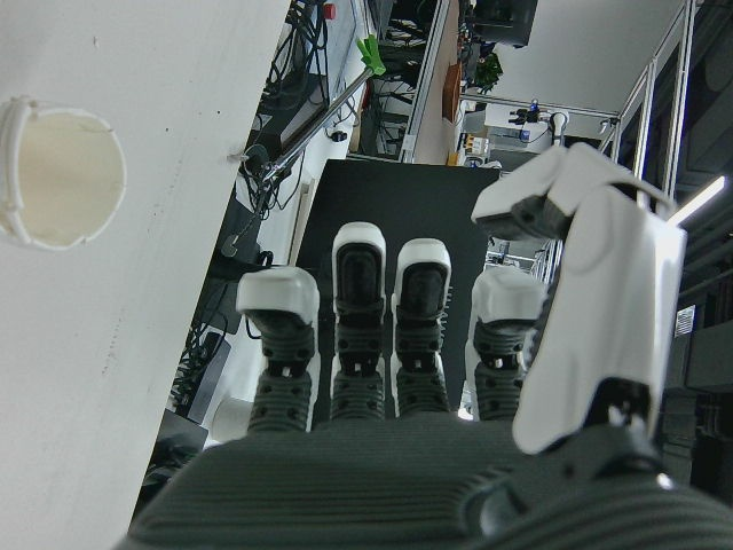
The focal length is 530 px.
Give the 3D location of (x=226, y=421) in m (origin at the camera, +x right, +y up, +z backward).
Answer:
(-0.253, -0.254, -0.948)

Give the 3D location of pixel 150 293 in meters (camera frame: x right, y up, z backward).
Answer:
(-0.231, -0.016, -0.564)

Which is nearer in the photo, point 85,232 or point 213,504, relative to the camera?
point 213,504

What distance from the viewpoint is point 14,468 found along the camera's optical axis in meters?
0.428

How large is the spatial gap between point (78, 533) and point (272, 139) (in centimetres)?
57.5

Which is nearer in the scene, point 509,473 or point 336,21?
point 509,473

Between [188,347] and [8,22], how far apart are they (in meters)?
0.539

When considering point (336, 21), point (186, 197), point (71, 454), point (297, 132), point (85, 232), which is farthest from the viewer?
point (336, 21)

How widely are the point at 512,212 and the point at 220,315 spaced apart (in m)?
0.774

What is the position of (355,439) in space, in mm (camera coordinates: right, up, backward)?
(-2, -31, -103)

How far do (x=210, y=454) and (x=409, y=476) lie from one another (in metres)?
0.038

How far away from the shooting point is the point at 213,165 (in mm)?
636

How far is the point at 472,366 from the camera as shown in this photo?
0.185m

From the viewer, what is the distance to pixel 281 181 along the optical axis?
1046 mm

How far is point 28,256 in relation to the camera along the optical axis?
1.326 feet

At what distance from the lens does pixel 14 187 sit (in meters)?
0.250

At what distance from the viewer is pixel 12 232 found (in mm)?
258

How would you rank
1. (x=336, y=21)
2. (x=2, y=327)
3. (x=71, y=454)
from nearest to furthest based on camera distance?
1. (x=2, y=327)
2. (x=71, y=454)
3. (x=336, y=21)

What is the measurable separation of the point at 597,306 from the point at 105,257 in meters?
0.484

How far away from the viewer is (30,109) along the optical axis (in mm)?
249

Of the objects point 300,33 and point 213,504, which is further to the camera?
point 300,33

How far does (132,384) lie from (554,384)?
55.2 cm

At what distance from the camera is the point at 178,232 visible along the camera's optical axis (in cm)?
59.3
